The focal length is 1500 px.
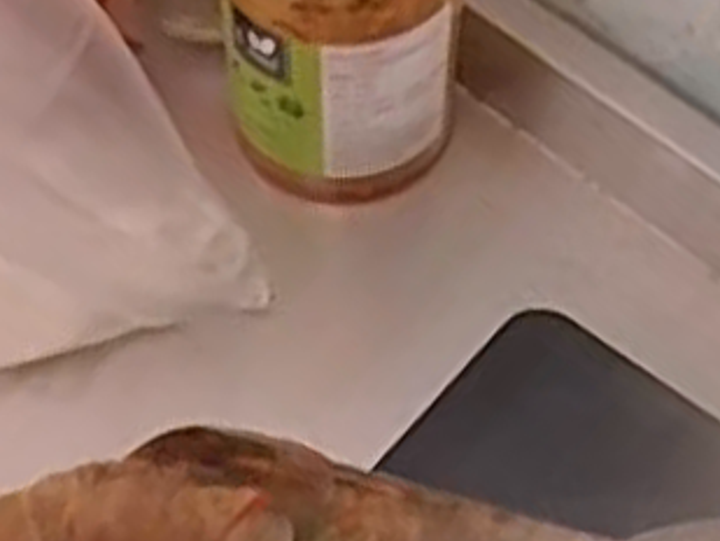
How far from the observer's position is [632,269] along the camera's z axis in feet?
1.832

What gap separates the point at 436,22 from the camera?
1.622ft

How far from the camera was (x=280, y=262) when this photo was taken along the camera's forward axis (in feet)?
2.066

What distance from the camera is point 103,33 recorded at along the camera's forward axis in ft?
1.440

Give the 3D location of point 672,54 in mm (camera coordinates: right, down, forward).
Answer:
(109, -75, 527)

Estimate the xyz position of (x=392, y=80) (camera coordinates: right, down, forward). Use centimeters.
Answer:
(1.1, -6.4, 50.7)

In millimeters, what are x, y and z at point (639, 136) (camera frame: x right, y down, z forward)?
(102, -49, 549)

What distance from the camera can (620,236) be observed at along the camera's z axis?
0.558m

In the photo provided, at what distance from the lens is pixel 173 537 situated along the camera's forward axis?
0.283 metres

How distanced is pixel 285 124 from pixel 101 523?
260 millimetres

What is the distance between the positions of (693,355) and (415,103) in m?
0.139

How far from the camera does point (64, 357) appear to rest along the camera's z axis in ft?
1.703

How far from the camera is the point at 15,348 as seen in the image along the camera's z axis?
50.1 cm

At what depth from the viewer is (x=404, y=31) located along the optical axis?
0.488m
